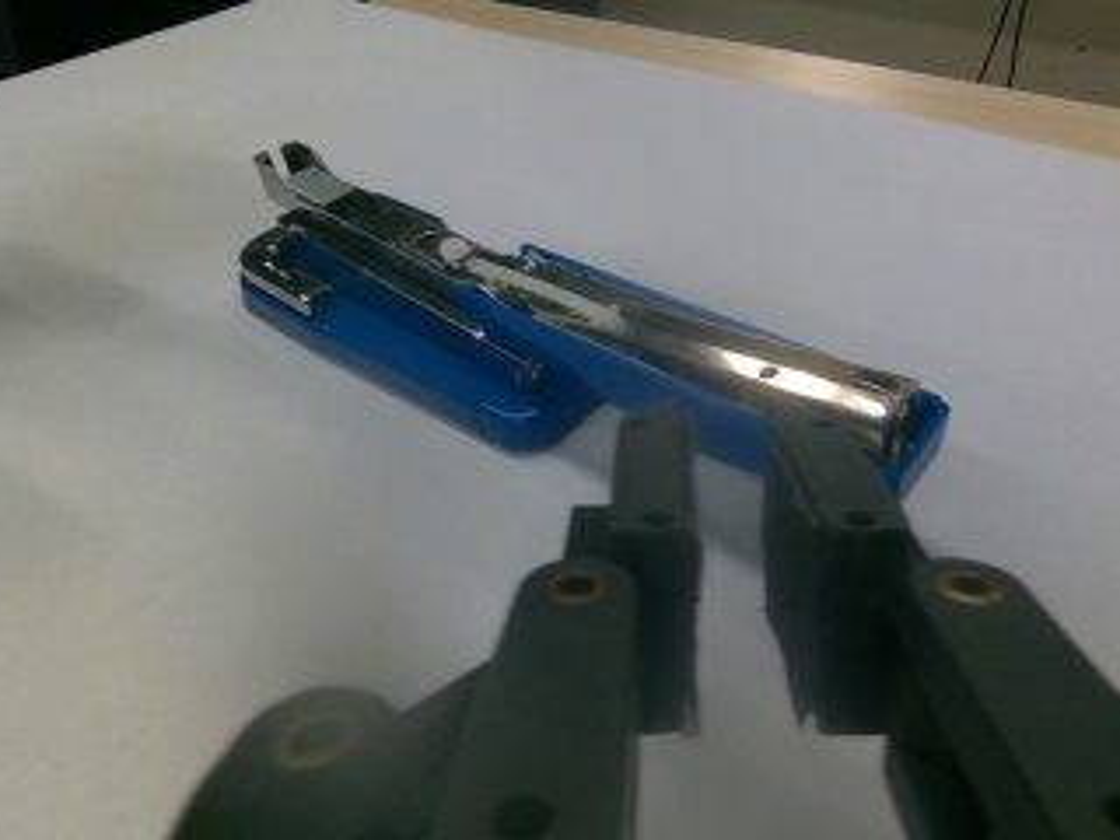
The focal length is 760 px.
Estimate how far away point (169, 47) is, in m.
0.447
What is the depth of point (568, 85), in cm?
35.8
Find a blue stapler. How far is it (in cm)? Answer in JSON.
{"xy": [516, 341], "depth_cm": 18.0}
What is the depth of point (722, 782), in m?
0.127
